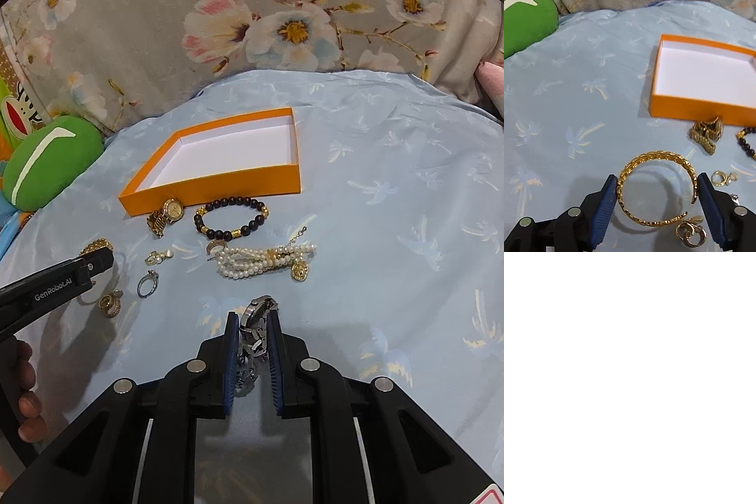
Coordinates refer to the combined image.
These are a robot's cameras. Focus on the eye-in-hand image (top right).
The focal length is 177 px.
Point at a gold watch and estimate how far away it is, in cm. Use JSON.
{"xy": [706, 130], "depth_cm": 18.0}
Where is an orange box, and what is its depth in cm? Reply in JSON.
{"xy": [725, 113], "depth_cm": 18.9}
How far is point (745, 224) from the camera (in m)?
0.063
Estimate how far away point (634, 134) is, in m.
0.184
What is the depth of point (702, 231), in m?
0.122
